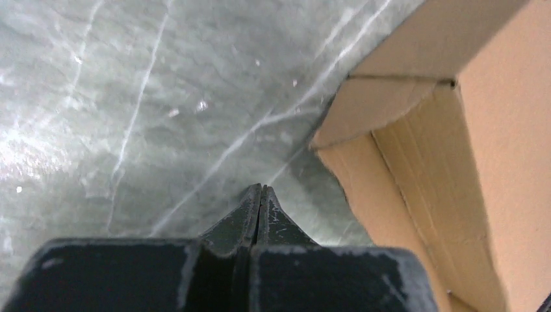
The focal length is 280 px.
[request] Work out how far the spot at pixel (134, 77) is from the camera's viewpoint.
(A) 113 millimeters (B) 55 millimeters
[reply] A
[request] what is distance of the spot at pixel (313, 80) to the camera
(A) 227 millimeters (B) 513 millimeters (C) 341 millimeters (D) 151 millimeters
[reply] D
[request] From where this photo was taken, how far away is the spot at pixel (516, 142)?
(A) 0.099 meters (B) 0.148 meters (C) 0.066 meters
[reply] B
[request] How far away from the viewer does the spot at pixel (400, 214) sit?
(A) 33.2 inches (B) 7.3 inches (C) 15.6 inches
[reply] B
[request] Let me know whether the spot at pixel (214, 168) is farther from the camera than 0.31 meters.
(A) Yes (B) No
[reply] B
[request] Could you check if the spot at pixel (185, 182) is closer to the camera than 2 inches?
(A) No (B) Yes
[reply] A
